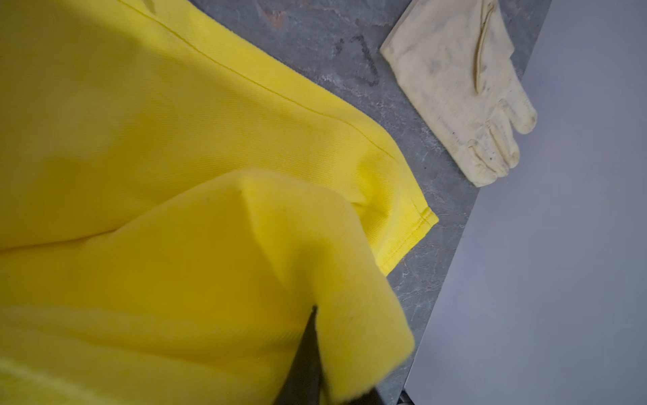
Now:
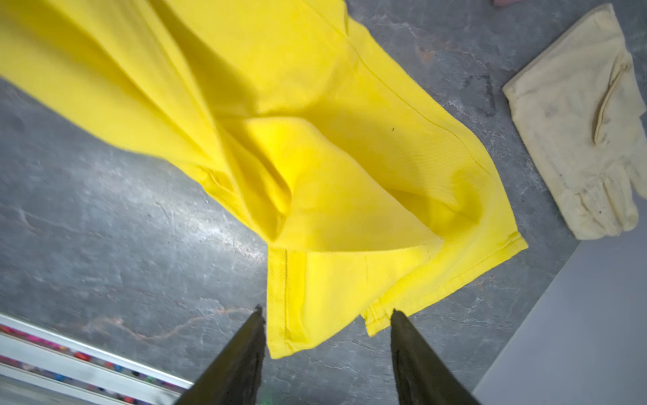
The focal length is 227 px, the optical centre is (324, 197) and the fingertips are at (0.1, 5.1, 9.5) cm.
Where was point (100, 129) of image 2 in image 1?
out of view
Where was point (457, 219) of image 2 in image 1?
[368, 214]
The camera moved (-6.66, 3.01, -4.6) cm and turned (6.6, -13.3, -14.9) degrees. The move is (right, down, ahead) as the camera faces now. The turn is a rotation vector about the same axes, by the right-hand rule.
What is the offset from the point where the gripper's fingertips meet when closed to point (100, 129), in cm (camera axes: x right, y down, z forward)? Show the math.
Match in image 1: out of view, so can't triangulate
Depth by eye ≈ 17.4 cm
Right of the camera ≈ -17.3 cm
Down from the camera ≈ -4.8 cm
From the fingertips = (right, down, depth) - fingertips = (-17.3, -4.8, 17.4) - (0.1, 5.1, 9.5) = (-17.4, -9.9, 7.9) cm
Between the fingers? no
